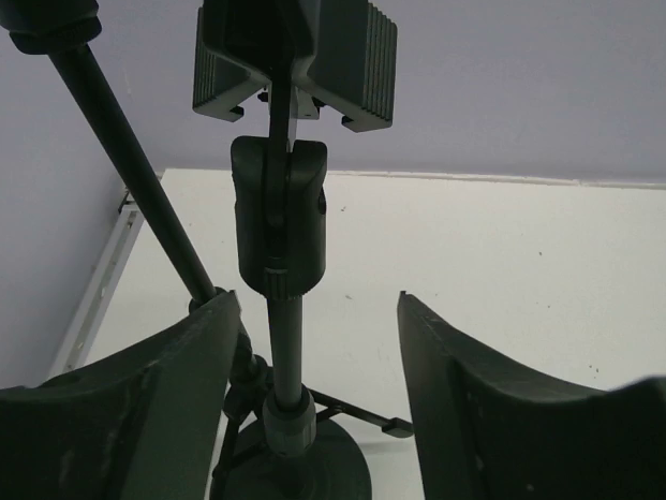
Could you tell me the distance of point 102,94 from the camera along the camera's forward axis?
11.7 centimetres

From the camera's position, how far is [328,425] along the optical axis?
1.006 ft

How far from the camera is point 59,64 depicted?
0.353 feet

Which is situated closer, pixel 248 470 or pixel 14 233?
pixel 248 470

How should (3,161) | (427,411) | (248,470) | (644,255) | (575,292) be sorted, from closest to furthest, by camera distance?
1. (427,411)
2. (248,470)
3. (3,161)
4. (575,292)
5. (644,255)

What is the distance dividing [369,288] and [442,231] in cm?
12.8

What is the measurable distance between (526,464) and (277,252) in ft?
0.214

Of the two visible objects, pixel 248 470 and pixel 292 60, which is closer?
pixel 292 60

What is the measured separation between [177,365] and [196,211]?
411mm

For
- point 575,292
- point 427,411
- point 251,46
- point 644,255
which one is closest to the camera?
point 251,46

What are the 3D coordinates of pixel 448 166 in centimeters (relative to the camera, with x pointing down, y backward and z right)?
(-11.4, -57.3, 15.8)

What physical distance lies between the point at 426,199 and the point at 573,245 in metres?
0.179

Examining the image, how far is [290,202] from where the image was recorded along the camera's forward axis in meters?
0.093

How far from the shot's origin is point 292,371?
0.517ft

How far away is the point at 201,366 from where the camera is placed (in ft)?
0.368

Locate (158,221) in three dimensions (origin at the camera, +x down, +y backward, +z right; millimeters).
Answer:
(-10, -148, -62)

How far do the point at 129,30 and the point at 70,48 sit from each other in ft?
1.315

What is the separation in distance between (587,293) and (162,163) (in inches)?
20.77

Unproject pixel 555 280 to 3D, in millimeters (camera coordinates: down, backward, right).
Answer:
(33, -445, 238)

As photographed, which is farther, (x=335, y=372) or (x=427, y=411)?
(x=335, y=372)

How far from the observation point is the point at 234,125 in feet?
1.690

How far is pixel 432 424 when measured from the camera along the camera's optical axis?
100 millimetres

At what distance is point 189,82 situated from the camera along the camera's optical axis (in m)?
0.475
